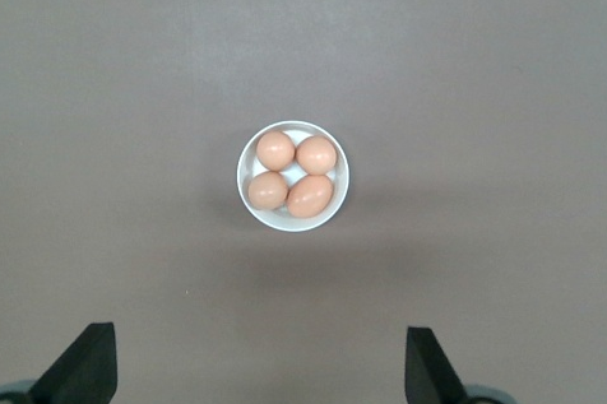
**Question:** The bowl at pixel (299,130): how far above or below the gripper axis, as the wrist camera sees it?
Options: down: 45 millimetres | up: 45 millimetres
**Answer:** up: 45 millimetres

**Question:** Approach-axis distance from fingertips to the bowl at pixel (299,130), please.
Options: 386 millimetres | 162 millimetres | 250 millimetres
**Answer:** 386 millimetres

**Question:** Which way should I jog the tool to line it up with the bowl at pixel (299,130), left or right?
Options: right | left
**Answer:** right

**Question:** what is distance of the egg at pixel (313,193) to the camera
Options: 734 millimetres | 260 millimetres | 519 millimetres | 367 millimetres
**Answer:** 519 millimetres

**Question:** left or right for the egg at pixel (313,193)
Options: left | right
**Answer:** right

